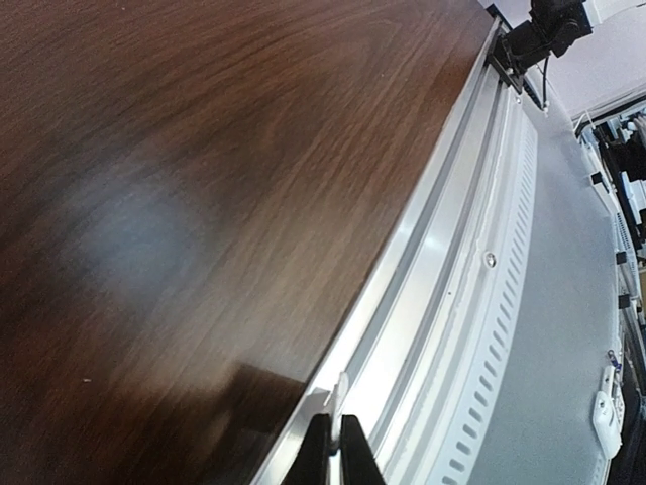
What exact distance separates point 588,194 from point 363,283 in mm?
573

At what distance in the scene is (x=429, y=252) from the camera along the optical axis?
0.192 metres

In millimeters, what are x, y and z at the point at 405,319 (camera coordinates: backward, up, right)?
(-169, -34, 38)

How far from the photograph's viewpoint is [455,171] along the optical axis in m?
0.231

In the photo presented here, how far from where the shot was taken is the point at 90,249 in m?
0.098

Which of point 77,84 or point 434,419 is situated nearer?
point 77,84

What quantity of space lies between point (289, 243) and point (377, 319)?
0.056 m

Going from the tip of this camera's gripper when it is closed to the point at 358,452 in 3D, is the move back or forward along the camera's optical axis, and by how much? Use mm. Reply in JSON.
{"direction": "back", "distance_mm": 22}

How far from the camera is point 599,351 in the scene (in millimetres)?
350

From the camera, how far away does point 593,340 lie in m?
0.340

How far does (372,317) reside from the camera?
0.158 m

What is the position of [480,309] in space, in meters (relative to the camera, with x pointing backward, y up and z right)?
(-0.204, -0.037, 0.097)

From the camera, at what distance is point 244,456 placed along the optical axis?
0.360 feet

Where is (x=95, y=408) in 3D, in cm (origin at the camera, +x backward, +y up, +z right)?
(-8.7, -5.2, -7.9)

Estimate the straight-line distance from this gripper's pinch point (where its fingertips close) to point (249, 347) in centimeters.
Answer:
4.7

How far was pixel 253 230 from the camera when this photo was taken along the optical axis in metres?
0.136

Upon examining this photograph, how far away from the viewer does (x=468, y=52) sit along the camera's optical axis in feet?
1.089

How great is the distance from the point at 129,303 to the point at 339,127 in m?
0.135

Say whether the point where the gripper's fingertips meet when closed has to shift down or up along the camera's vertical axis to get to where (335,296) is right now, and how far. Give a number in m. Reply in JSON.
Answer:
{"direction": "up", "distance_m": 0.034}

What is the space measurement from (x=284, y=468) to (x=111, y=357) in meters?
0.078

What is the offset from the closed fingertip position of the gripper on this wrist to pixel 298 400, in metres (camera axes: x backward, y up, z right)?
(-0.035, -0.006, -0.015)

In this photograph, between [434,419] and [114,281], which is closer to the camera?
[114,281]

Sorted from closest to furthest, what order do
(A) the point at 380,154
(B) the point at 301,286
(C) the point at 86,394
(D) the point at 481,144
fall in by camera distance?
(C) the point at 86,394
(B) the point at 301,286
(A) the point at 380,154
(D) the point at 481,144

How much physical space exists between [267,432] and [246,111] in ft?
0.457

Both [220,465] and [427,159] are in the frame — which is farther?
[427,159]

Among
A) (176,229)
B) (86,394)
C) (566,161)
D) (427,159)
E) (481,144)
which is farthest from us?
(566,161)

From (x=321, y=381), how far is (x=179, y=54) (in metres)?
0.163
